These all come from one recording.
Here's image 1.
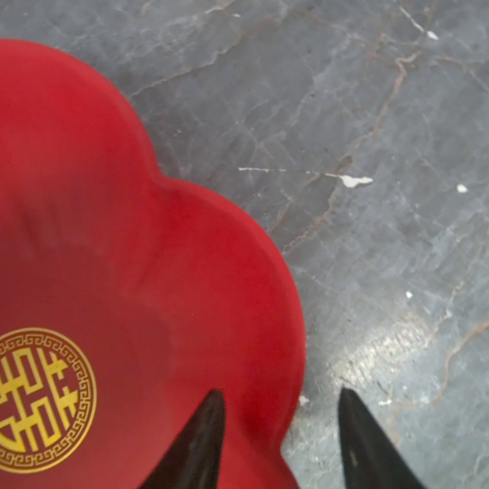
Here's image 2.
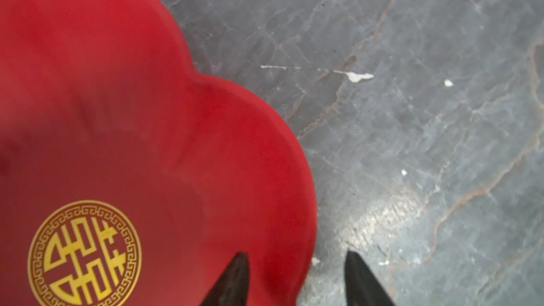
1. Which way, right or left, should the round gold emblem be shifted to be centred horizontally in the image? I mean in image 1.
Right
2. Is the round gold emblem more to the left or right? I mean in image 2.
Left
